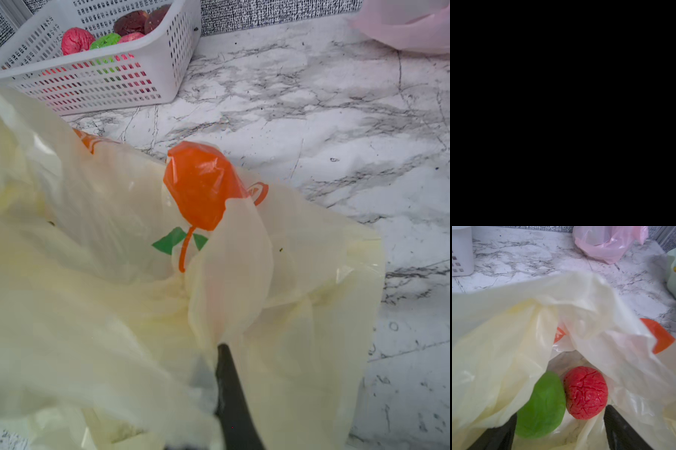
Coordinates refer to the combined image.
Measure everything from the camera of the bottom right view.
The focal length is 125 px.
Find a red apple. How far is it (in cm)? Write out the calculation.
Position in the image: (586, 393)
Endpoints: (565, 395), (607, 389)
Span in pixels = √((607 − 565)² + (395 − 389)²) = 42 px
True span ≈ 5.0 cm
Distance = focal length × true span / span in pixels = 125 × 5.0 / 42 = 14.9 cm
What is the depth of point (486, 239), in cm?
31.1
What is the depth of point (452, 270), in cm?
23.3
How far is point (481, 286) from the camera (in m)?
0.255
